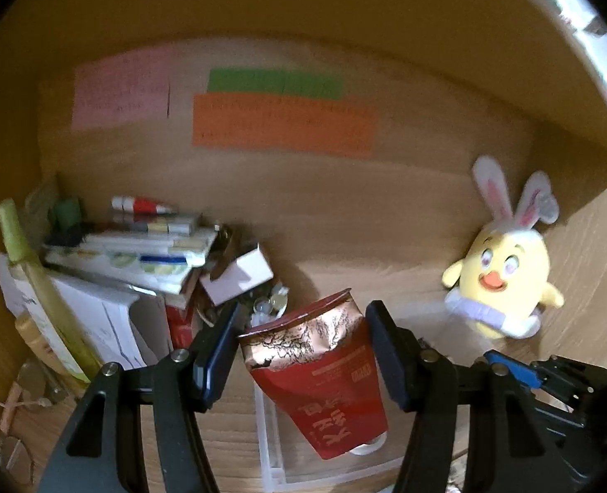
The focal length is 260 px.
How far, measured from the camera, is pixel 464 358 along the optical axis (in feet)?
0.950

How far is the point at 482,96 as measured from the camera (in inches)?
9.74

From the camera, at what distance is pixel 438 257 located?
38.4cm

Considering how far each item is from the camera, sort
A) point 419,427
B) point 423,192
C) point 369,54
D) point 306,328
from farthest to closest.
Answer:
point 423,192, point 369,54, point 306,328, point 419,427

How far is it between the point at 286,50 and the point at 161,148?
0.176m

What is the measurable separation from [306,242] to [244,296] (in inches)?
4.29

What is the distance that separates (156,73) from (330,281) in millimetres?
360

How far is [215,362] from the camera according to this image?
75 millimetres

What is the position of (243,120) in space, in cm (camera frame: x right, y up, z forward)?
(-6.5, 13.6, 24.5)

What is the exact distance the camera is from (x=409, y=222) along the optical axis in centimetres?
34.1

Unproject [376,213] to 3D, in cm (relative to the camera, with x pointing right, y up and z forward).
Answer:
(9.8, 4.4, 32.6)

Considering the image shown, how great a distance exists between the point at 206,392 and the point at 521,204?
45.5 centimetres

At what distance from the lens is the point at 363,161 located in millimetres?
288

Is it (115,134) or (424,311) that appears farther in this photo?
(424,311)

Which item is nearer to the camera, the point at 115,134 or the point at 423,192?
the point at 115,134

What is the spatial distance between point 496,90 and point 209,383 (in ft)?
1.274

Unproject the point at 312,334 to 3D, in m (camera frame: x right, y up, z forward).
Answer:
(0.004, -0.036, 0.100)

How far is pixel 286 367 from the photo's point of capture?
99 millimetres

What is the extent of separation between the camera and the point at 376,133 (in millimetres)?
271

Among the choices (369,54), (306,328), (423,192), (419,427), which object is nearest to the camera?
(419,427)

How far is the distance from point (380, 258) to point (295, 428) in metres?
0.258

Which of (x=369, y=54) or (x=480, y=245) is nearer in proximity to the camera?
(x=369, y=54)

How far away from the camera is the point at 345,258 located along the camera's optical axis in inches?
13.96
